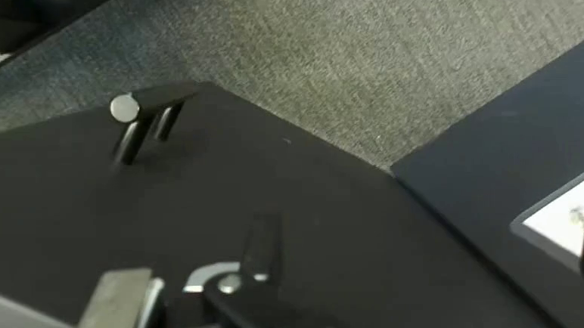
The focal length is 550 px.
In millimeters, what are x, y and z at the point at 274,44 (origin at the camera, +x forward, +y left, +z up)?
(949, 27, 203)

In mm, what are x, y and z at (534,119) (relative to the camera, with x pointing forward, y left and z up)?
(663, -299, 56)

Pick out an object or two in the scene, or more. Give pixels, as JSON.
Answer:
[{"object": "bar handle", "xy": [157, 103]}]

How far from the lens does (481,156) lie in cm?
65.3

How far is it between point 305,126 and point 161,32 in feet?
0.94

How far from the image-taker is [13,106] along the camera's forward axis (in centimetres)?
96.9

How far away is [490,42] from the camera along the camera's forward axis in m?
0.96

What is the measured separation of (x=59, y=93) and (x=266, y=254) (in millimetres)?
929

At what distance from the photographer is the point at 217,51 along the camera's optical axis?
0.95m

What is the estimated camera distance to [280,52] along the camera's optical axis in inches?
37.44

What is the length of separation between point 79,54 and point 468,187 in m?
0.69

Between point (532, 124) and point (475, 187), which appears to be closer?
point (475, 187)

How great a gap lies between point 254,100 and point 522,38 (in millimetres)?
488

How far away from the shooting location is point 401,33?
37.42 inches

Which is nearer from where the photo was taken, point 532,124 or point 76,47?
point 532,124

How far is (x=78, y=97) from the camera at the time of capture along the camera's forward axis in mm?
967

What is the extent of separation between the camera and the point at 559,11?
0.96 m

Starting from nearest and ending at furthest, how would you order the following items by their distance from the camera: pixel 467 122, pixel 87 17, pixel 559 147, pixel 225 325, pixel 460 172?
1. pixel 225 325
2. pixel 559 147
3. pixel 460 172
4. pixel 467 122
5. pixel 87 17
